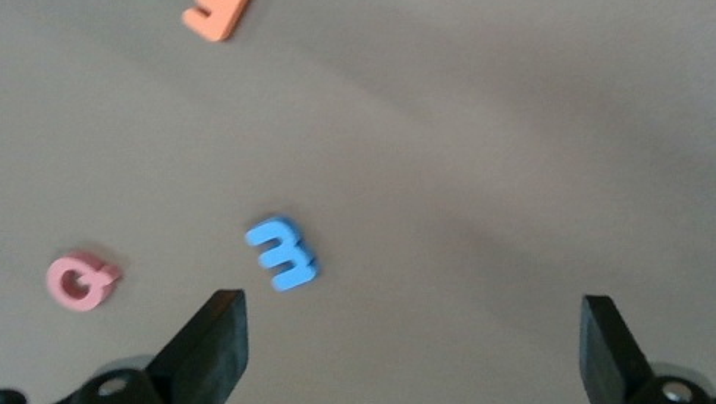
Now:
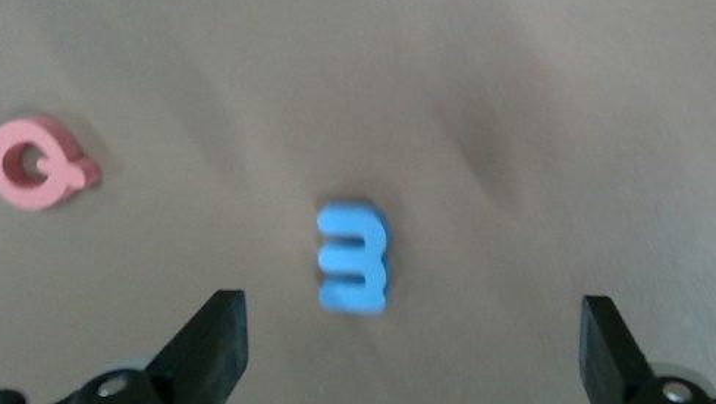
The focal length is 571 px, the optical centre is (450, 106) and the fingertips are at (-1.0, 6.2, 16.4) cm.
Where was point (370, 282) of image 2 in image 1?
[298, 264]
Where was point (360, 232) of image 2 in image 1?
[276, 235]
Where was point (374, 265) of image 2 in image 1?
[295, 251]
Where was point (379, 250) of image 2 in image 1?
[292, 240]
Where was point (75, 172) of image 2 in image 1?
[103, 276]
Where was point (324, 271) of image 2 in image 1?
[267, 269]
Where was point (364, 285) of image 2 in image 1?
[295, 268]
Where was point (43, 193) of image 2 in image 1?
[91, 296]
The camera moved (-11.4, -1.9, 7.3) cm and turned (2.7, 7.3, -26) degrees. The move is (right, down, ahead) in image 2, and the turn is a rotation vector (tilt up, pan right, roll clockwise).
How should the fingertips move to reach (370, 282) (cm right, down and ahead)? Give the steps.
Match in image 1: (298, 264)
Lens distortion: small
With the camera's turn undone = (298, 264) rotated by (-2.7, -7.3, 26) degrees = (152, 196)
Shift in x = 152 - 370 = -218 px
Pixels from centre = 152 - 450 = -298 px
Depth = (focal length * move right - pixels from centre * move ahead) / shift = (571 * (-11.4) - (-298) * 7.3) / (-218) = (-6509.4 - (-2175.4)) / (-218) = -4334 / (-218) = 19.9 cm
Right of the camera = (x - centre x) * depth / focal length = (370 - 450) * 19.9 / 571 = -2.8 cm
Down from the camera = (y - centre y) * depth / focal length = (282 - 106) * 19.9 / 571 = 6.1 cm
From the fingertips = (right, down, depth) - fingertips = (-2.8, 6.1, 19.9) - (-1.0, 6.2, 16.4) = (-1.8, -0.1, 3.5) cm
Is that point where the fingertips would close? no
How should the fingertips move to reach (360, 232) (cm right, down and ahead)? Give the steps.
Match in image 1: (276, 235)
Lens distortion: small
With the camera's turn undone = (276, 235) rotated by (-2.7, -7.3, 26) degrees = (145, 158)
Shift in x = 145 - 360 = -215 px
Pixels from centre = 145 - 450 = -305 px
Depth = (focal length * move right - pixels from centre * move ahead) / shift = (571 * (-11.4) - (-305) * 7.3) / (-215) = (-6509.4 - (-2226.5)) / (-215) = -4282.9 / (-215) = 19.9 cm
Right of the camera = (x - centre x) * depth / focal length = (360 - 450) * 19.9 / 571 = -3.1 cm
Down from the camera = (y - centre y) * depth / focal length = (232 - 106) * 19.9 / 571 = 4.4 cm
From the fingertips = (right, down, depth) - fingertips = (-3.1, 4.4, 19.9) - (-1.0, 6.2, 16.4) = (-2.1, -1.8, 3.5) cm
Is that point where the fingertips would close? no
